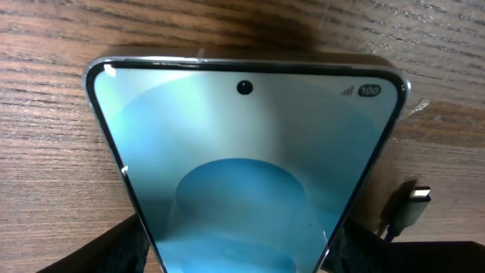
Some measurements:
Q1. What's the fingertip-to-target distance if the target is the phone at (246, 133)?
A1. 1.9 inches.

